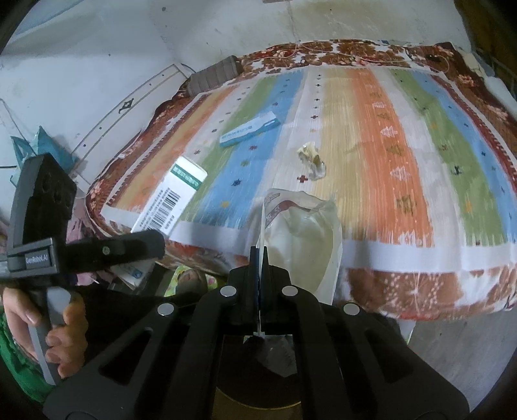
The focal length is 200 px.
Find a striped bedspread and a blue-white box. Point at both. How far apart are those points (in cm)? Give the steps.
Striped bedspread: pixel (388, 129), depth ~ 36.9 cm
Blue-white box: pixel (249, 129), depth ~ 54.0 cm
Gap across the image ~ 33.3 cm
Depth gap = 54.0 - 36.9 = 17.1 cm
Straight-line distance = sqrt(gap across the image**2 + depth gap**2) = sqrt(33.3**2 + 17.1**2) = 37.4 cm
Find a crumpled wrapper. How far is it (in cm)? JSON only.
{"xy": [312, 160], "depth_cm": 35.0}
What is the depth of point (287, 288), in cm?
8.0
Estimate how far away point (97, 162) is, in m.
0.86
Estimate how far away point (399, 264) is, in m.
0.21
